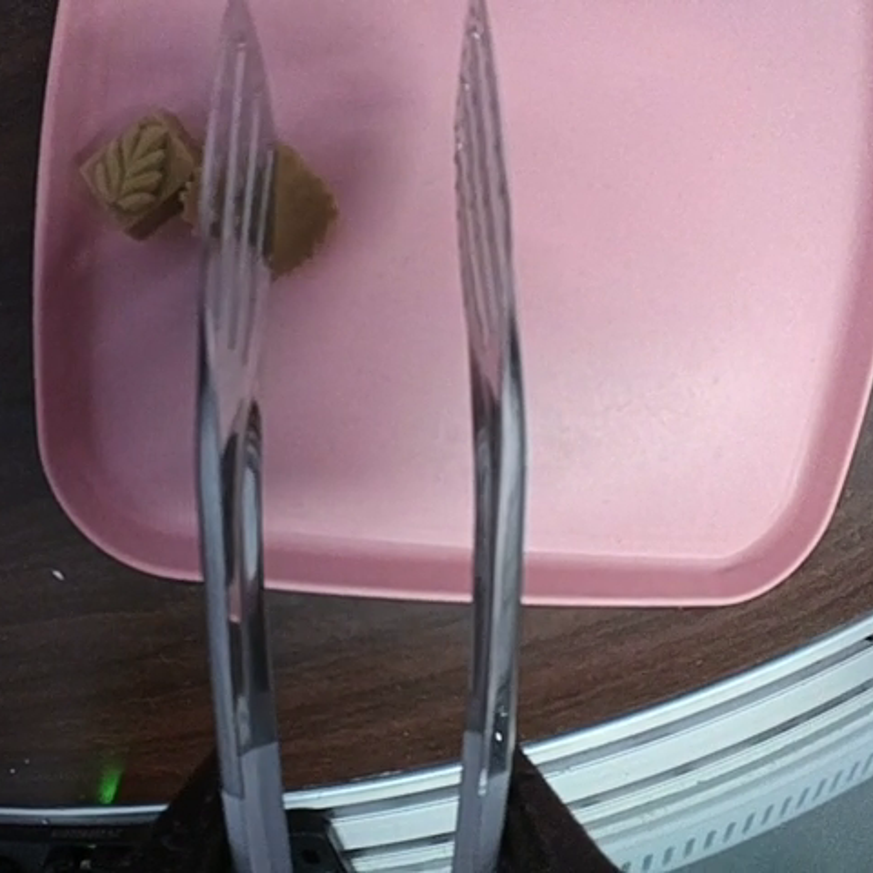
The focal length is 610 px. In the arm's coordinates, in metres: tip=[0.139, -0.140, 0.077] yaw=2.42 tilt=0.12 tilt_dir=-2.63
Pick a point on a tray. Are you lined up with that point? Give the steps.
Tray: at (672, 364)
Spot straight below the gripper: (357, 597)
Error right in the picture ≈ 0.080 m
Error up in the picture ≈ 0.057 m
Picture right, in the arm's axes = (cos(yaw), sin(yaw)) = (cos(2.42), sin(2.42)) = (-0.751, 0.661)
Picture up, in the arm's axes = (-sin(yaw), cos(yaw)) = (-0.661, -0.751)
Move = error right · picture right + error up · picture up = 0.080 · (-0.751, 0.661) + 0.057 · (-0.661, -0.751) = (-0.098, 0.010) m
Target = tip + move = (0.139, -0.140) + (-0.098, 0.010) = (0.041, -0.130) m
Distance to move = √((-0.098)² + 0.010²) = 0.099 m
Lined up (within 0.02 m)? 0.099 ≥ 0.02, so no
